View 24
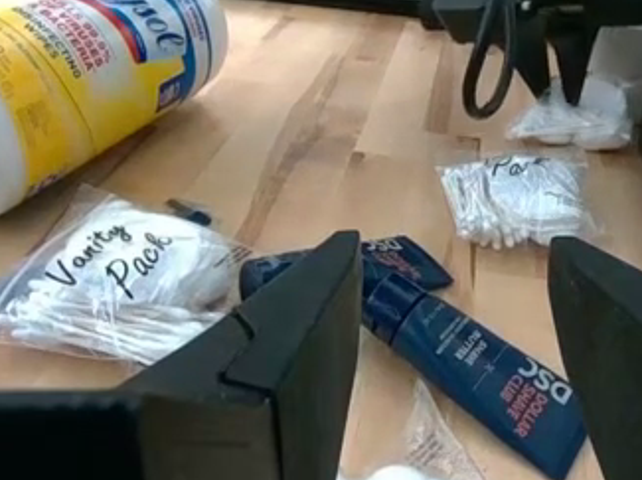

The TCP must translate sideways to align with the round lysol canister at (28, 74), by 0.196 m to the left.
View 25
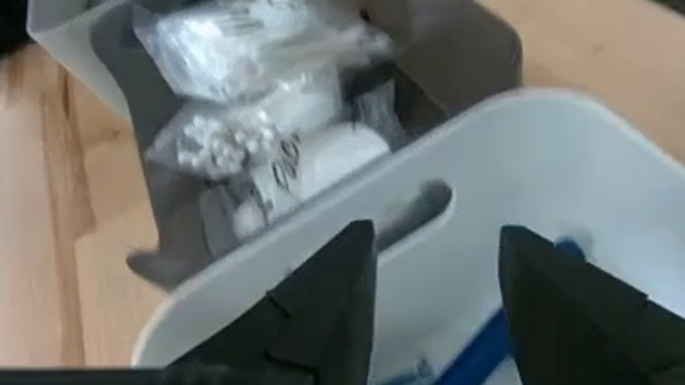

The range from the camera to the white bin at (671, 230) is 0.131 m.
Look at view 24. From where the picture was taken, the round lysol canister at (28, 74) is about 0.317 m away.
